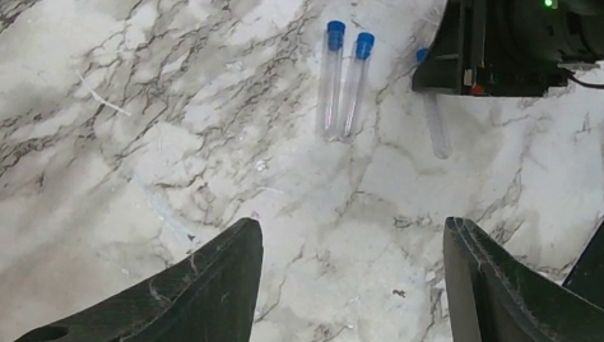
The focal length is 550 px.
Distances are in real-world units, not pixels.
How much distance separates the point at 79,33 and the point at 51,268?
0.455 ft

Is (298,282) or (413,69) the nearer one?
(298,282)

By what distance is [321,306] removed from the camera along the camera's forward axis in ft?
1.125

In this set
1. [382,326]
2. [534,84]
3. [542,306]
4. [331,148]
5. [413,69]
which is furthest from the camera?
[413,69]

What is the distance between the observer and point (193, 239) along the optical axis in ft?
1.097

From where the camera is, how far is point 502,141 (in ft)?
1.354

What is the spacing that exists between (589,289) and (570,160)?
0.104 meters

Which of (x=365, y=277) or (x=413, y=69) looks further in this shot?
(x=413, y=69)

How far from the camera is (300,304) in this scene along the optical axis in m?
0.340

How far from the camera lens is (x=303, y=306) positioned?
1.117ft

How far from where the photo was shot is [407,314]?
356 mm

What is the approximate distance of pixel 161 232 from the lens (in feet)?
1.086

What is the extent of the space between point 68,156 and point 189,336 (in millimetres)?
263

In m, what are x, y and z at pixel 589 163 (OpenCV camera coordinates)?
(0.240, -0.006, 0.431)

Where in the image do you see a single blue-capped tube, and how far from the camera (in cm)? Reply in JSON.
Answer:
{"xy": [433, 119], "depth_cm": 40.2}

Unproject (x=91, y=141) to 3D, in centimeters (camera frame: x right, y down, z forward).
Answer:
(-11.9, -1.7, 33.5)

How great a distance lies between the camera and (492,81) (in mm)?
306

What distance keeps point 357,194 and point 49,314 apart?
0.615 feet
